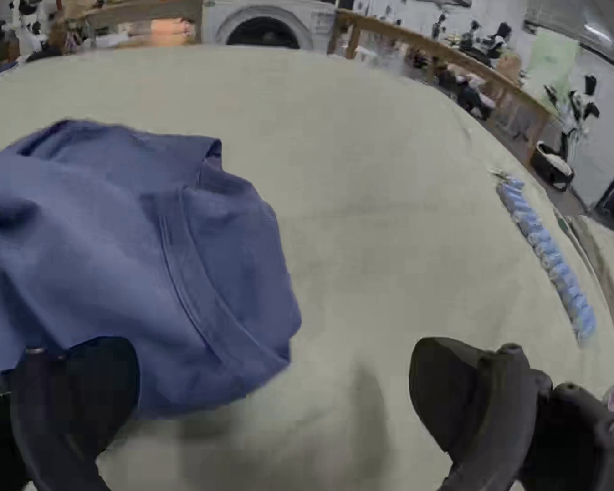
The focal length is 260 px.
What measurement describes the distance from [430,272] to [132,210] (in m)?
0.199

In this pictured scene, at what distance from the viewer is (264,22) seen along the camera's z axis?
0.819 metres

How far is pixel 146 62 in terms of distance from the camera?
383mm

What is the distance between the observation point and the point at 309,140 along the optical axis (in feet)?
0.859

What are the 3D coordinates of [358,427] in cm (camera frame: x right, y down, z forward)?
(2.9, 9.2, 11.0)

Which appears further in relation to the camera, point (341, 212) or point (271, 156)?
point (271, 156)

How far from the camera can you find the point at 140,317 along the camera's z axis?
0.105 m

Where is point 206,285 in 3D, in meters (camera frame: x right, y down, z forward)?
(-0.050, 0.021, 0.123)

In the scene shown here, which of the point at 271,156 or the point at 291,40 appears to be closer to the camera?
the point at 271,156

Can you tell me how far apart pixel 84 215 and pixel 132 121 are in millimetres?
200

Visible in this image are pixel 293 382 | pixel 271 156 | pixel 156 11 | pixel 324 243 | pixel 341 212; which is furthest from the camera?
pixel 156 11

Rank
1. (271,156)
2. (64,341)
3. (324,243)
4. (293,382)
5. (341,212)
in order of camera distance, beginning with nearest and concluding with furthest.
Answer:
(64,341) → (293,382) → (324,243) → (341,212) → (271,156)

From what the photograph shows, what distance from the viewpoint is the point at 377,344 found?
14.1cm

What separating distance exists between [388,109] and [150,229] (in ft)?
1.380

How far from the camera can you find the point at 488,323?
16.7 centimetres

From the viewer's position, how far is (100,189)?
0.106m

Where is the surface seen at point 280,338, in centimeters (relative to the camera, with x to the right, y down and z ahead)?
(-1.2, 4.7, 12.4)

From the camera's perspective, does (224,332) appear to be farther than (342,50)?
No

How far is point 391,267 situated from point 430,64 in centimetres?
591.9

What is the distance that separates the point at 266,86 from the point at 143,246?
1.159 ft

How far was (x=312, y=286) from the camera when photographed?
155 millimetres

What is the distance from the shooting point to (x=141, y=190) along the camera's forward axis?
0.118 m

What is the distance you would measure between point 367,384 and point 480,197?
0.277m
